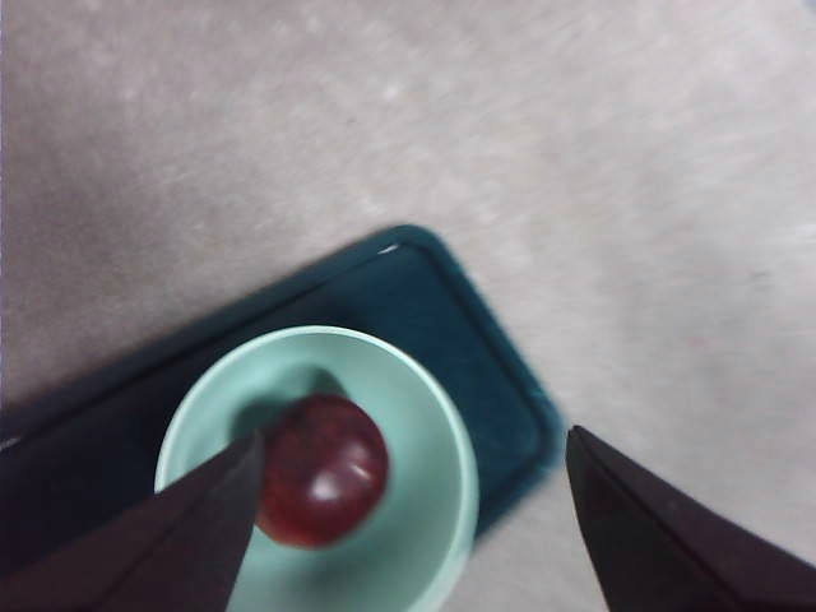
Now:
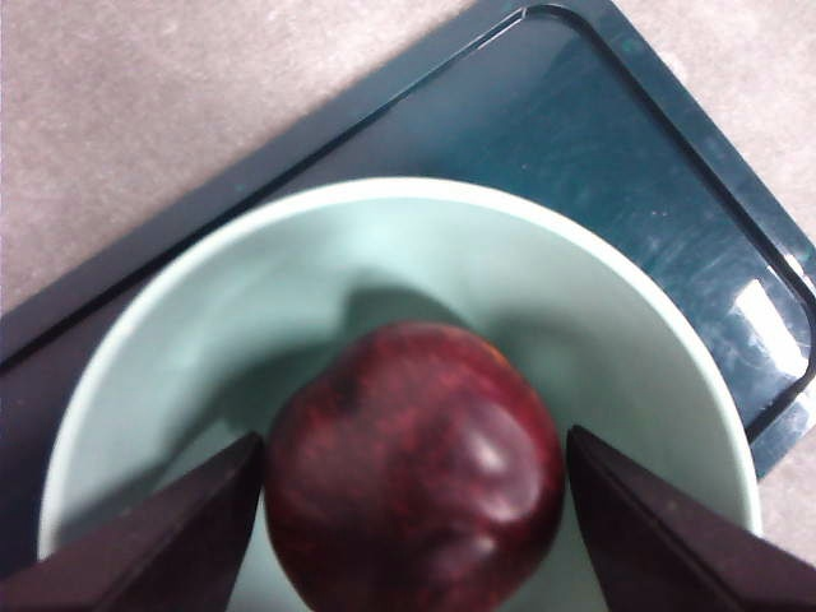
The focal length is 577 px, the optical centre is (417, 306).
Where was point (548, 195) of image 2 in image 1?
[402, 344]
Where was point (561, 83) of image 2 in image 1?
[416, 283]
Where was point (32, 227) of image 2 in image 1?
[103, 328]
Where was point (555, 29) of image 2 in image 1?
[414, 256]
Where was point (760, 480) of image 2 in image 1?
[502, 516]
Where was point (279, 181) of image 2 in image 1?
[252, 319]
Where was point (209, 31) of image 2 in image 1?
[222, 230]
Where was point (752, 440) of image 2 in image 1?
[500, 493]
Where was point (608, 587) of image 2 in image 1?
on the gripper
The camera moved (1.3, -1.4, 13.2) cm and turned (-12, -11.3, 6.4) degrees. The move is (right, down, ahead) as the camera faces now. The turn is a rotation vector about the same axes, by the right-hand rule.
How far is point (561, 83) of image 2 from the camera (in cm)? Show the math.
Match in image 1: (416, 283)
Lens distortion: small
Without the rotation = (416, 283) rotated by (12, 11.3, -6.4) degrees = (523, 151)
Parallax in y = 151 - 83 = 68 px
Pixels from centre = 151 - 306 = -155 px
Depth = (focal length * move down - pixels from centre * move ahead) / parallax = (577 * (-1.4) - (-155) * 13.2) / 68 = (-807.8 - (-2046)) / 68 = 1238.2 / 68 = 18.2 cm
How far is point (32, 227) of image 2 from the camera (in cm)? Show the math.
Match in image 1: (103, 328)
Lens distortion: small
Without the rotation = (103, 328) rotated by (12, 11.3, -6.4) degrees = (234, 236)
Parallax in x = 234 - 32 = 202 px
Pixels from centre = 234 - 417 = -183 px
Depth = (focal length * move right - pixels from centre * move ahead) / parallax = (577 * 1.3 - (-183) * 13.2) / 202 = (750.1 - (-2415.6)) / 202 = 3165.7 / 202 = 15.7 cm
